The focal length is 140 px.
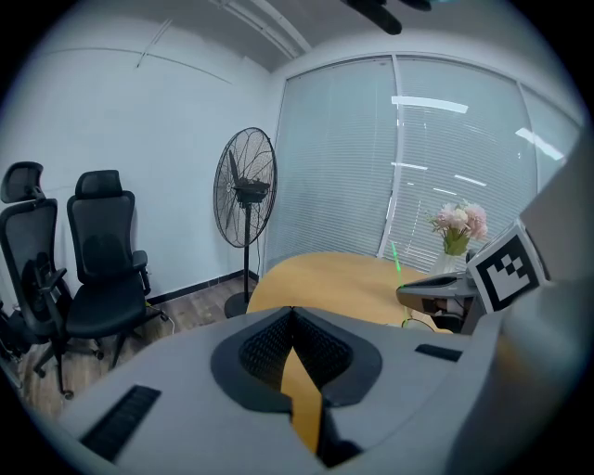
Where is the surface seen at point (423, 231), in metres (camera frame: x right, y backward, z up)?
(0.830, -0.730, 0.036)

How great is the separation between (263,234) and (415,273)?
4.713 ft

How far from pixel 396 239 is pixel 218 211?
139.2 cm

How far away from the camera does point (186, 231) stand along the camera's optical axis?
3.658 ft

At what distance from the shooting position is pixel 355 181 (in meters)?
0.952

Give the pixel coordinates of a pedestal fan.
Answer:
[246, 186]

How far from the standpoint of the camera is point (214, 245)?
1.398 metres

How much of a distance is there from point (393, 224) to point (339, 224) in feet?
1.290

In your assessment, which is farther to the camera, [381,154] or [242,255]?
[242,255]

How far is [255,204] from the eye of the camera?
1.018 metres

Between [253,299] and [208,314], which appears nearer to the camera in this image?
[253,299]

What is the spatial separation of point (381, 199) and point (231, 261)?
65.70 inches

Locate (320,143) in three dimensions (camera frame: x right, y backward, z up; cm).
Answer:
(20.9, -105.8, 80.0)

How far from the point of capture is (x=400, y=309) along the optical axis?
373 mm

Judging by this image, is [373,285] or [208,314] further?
[208,314]

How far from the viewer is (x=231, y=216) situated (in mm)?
1042

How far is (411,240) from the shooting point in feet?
2.570

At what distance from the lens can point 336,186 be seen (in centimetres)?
104.1
